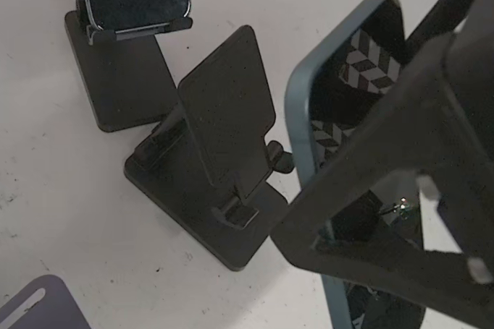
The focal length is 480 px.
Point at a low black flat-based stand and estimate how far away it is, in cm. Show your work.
Pixel: (123, 69)
Endpoints: (80, 73), (159, 46)
Apparent span = √((159 − 80)² + (73 − 46)²) = 83 px
True span ≈ 7.2 cm
Depth = focal length × true span ÷ apparent span = 480 × 7.2 ÷ 83 = 41.6 cm
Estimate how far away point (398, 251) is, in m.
0.130
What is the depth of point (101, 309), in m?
0.321
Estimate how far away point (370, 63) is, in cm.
16.3
